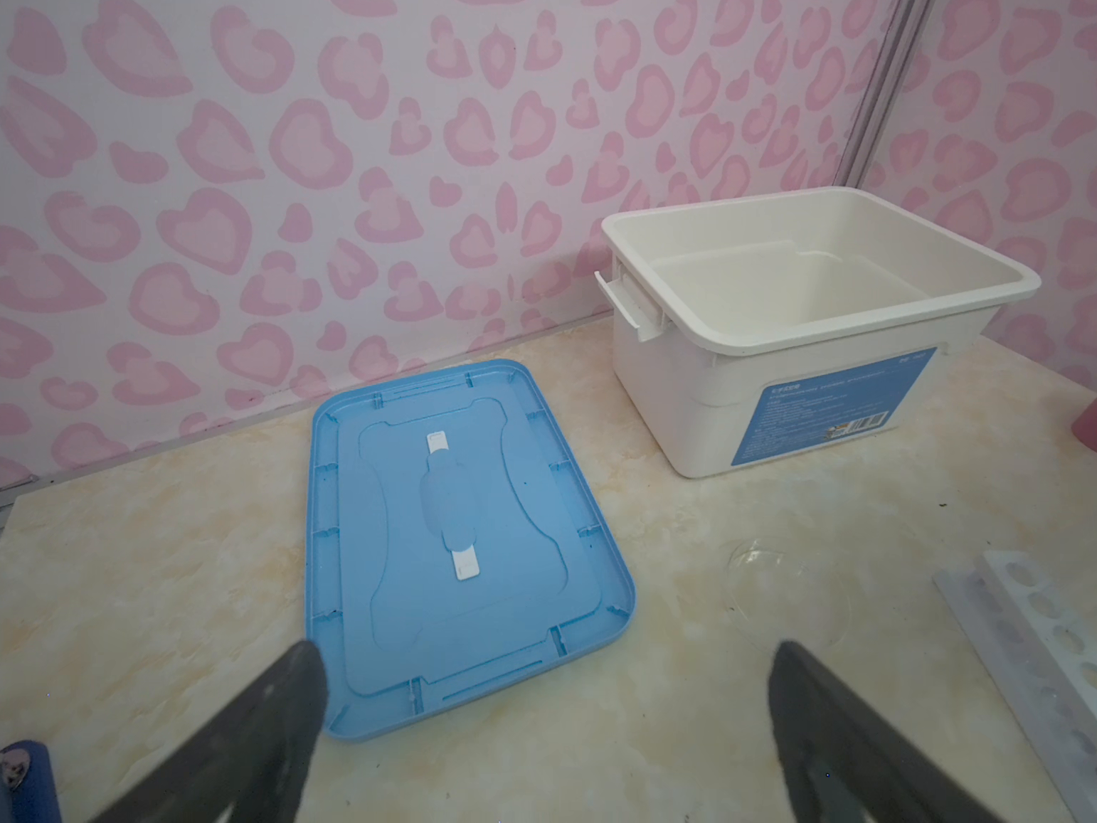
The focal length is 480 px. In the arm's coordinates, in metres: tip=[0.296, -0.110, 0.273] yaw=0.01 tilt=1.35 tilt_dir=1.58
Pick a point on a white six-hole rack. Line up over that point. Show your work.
White six-hole rack: pixel (1088, 679)
Going straight down, the gripper lands: below the image
Gap right in the image ≈ 0.351 m
Gap up in the image ≈ 0.084 m
Image right, in the arm's axes = (cos(yaw), sin(yaw)) = (cos(0.01), sin(0.01)) = (1.000, 0.010)
Image up, in the arm's axes = (-sin(yaw), cos(yaw)) = (-0.010, 1.000)
Move = gap right * image right + gap up * image up = 0.351 * (1.000, 0.010) + 0.084 * (-0.010, 1.000) = (0.350, 0.088) m
Goal = tip + move = (0.296, -0.110) + (0.350, 0.088) = (0.646, -0.022) m
Distance to move = sqrt(0.350^2 + 0.088^2) = 0.361 m
Already lined up (within 0.02 m)? 0.361 >= 0.02, so no
